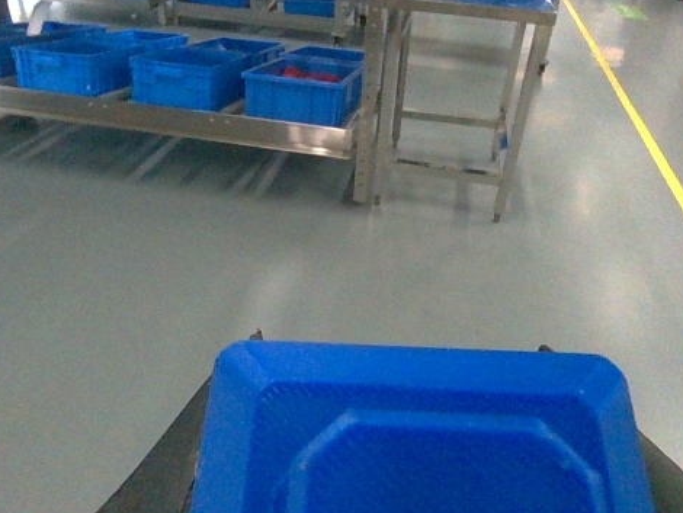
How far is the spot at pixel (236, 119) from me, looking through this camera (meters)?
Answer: Roughly 2.04 m from the viewpoint.
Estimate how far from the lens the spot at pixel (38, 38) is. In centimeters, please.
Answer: The camera is 237 cm from the spot at pixel (38, 38).
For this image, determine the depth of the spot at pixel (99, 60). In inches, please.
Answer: The depth is 82 in.
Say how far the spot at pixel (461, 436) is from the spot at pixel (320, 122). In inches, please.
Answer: I'd say 79 in.
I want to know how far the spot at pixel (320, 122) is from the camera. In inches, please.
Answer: Close to 79 in.
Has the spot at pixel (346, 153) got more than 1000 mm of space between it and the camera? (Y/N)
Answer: Y
